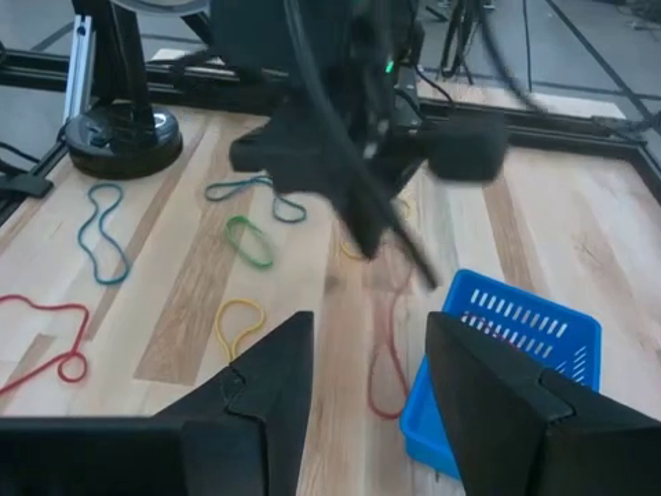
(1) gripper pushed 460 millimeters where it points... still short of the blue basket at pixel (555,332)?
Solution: Nope
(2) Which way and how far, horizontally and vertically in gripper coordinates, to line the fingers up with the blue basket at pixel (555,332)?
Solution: 169 millimeters right, 130 millimeters down
